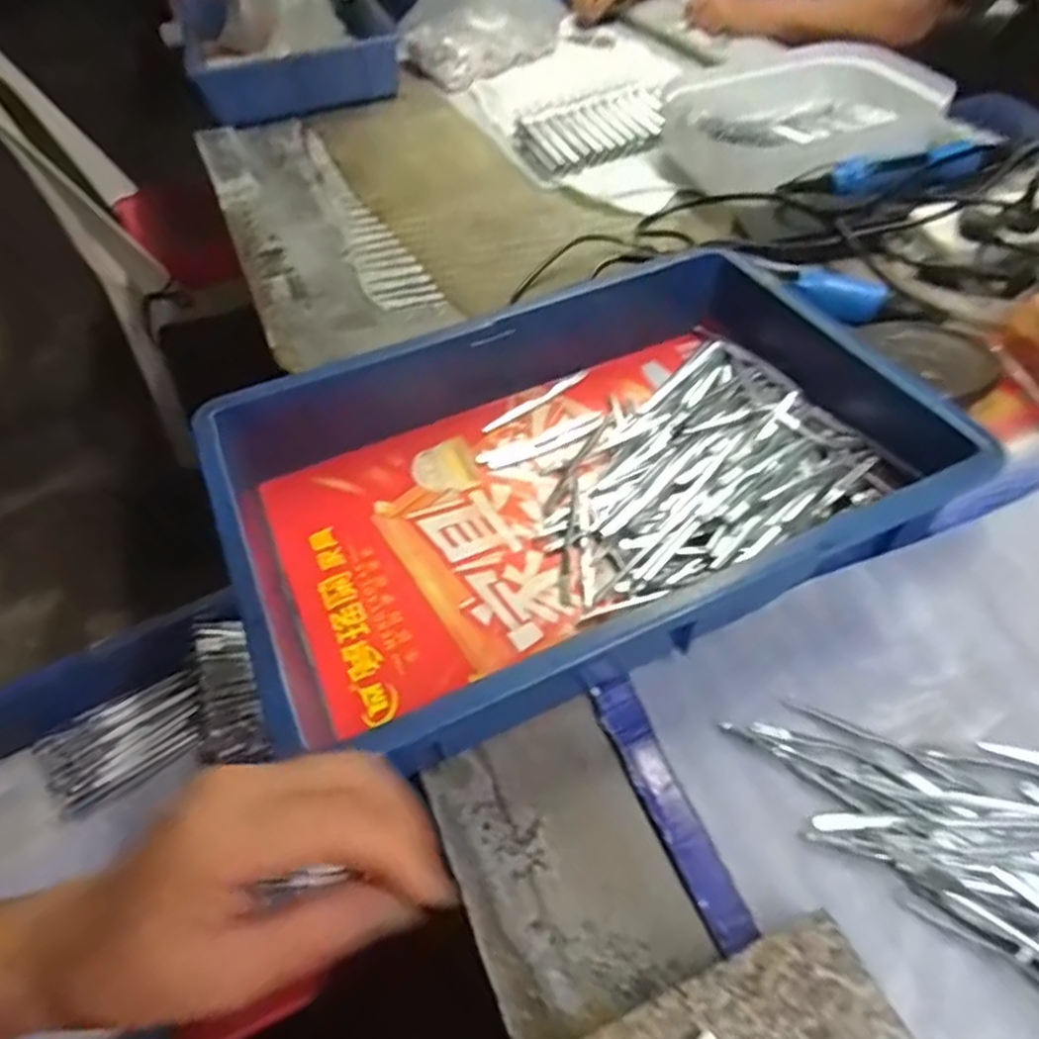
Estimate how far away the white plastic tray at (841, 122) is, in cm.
77.9
